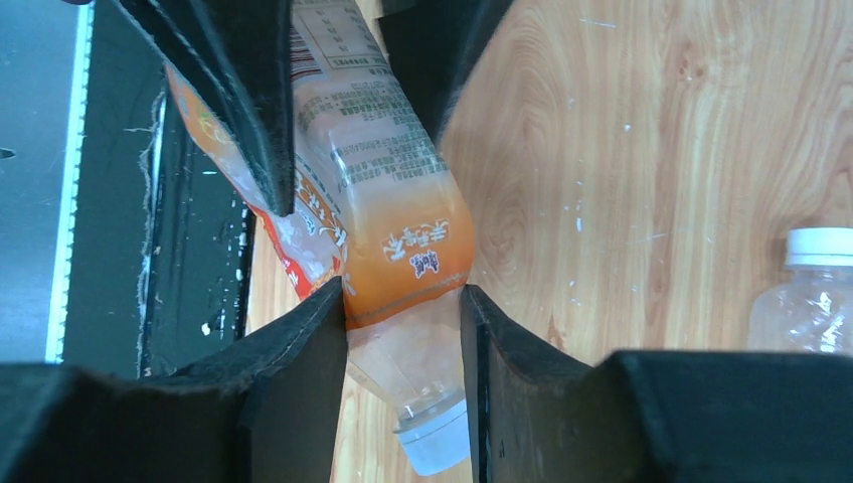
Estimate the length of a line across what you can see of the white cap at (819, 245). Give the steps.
Actual size ≈ 2.1 cm
Opposite edges: (819, 227), (819, 265)
Apparent size = 265 − 227 = 38 px
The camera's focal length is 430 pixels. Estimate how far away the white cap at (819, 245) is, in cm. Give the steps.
Distance = focal length × actual size / apparent size = 430 × 2.1 / 38 = 23.8 cm
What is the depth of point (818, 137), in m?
0.272
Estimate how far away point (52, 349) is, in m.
0.288
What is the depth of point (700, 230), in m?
0.274
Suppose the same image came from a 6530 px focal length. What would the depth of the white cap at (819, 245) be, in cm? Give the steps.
Distance = focal length × actual size / apparent size = 6530 × 2.1 / 38 = 360.9 cm
